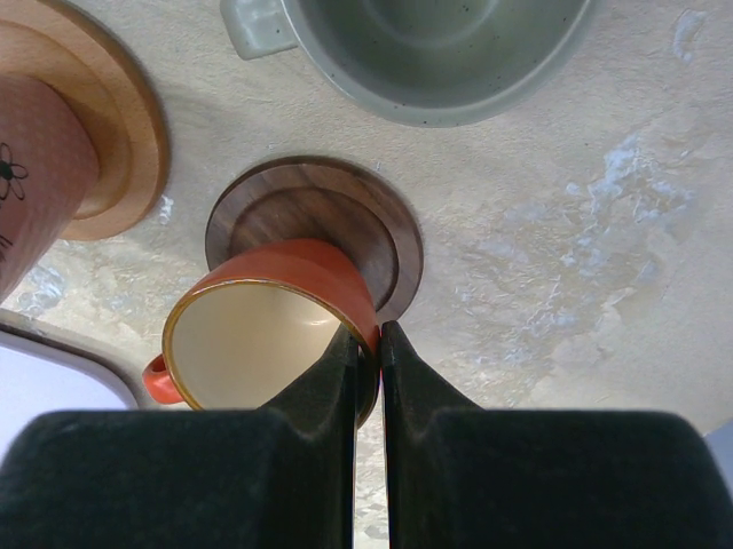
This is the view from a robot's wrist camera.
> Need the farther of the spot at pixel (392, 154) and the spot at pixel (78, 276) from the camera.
The spot at pixel (78, 276)
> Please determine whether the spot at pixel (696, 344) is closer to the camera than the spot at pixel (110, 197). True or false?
False
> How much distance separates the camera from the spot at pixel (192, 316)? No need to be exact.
Approximately 13cm
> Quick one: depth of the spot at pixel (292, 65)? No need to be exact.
Approximately 15cm
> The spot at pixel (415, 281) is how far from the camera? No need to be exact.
Approximately 19cm
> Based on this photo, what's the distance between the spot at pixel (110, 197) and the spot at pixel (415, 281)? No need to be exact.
Approximately 13cm
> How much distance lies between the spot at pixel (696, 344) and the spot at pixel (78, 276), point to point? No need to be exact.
Approximately 29cm
